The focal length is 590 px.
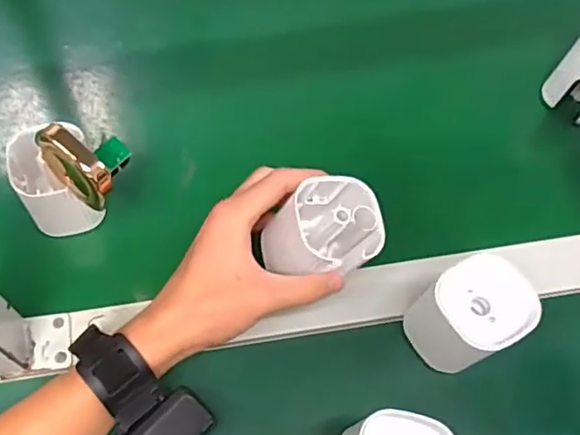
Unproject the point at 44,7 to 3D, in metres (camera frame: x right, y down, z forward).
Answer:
(-0.239, -0.198, 0.567)

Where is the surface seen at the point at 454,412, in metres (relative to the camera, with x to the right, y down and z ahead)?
(0.116, 0.145, 0.438)

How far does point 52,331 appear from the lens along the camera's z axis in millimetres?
382

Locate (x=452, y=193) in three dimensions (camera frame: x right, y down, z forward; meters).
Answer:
(0.129, -0.015, 0.526)

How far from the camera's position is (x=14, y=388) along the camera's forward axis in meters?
0.366

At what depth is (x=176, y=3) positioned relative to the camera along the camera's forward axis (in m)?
0.623

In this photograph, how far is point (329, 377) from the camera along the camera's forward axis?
0.408 metres

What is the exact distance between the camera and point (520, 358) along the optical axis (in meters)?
0.446

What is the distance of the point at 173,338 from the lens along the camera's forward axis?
13.34 inches

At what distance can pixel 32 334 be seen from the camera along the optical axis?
0.379m

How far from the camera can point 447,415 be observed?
17.21 inches

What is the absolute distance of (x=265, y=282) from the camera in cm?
35.5
